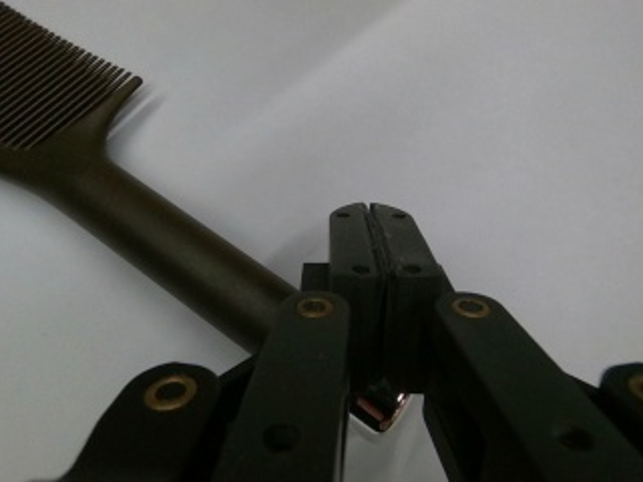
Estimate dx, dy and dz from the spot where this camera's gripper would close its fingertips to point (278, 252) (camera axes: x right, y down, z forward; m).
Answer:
(-0.026, 0.001, 0.010)

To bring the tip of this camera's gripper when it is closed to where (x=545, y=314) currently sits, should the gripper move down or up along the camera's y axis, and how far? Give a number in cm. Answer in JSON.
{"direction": "down", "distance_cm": 1.8}

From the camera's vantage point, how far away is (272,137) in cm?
13.4

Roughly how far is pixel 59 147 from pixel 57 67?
0.122 feet

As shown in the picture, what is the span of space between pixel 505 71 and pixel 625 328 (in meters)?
0.09

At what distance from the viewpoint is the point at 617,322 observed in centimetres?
11.6

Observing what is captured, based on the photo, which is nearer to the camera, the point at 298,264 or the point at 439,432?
the point at 439,432

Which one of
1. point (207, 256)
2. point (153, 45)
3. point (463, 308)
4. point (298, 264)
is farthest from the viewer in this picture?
point (153, 45)

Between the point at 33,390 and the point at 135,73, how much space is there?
3.79 inches

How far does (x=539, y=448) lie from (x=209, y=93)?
130mm

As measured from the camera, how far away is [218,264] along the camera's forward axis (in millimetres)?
95

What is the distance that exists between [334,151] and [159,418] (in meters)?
0.10

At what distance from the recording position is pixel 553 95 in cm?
14.2

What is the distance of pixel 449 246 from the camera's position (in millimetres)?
123

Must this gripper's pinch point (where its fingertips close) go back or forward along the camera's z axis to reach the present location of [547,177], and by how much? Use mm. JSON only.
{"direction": "forward", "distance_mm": 20}

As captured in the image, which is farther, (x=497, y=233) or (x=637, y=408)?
(x=497, y=233)

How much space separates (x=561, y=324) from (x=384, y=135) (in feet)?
0.24

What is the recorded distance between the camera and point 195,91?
0.14 m

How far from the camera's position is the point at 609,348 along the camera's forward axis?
0.11m

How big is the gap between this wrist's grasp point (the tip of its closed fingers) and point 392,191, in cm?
2.5

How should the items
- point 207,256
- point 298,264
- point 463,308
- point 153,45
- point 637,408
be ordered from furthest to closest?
point 153,45 > point 298,264 > point 207,256 > point 463,308 > point 637,408

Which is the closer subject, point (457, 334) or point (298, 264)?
point (457, 334)

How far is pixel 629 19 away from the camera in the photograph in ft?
0.51

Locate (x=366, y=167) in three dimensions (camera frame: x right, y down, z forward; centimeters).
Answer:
(1.4, -2.2, 13.1)

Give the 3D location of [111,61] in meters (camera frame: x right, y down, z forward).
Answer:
(-0.067, -0.058, 0.142)

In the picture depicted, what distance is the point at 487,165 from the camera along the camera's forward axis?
132mm

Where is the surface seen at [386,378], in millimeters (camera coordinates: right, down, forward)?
(12, 26, 82)
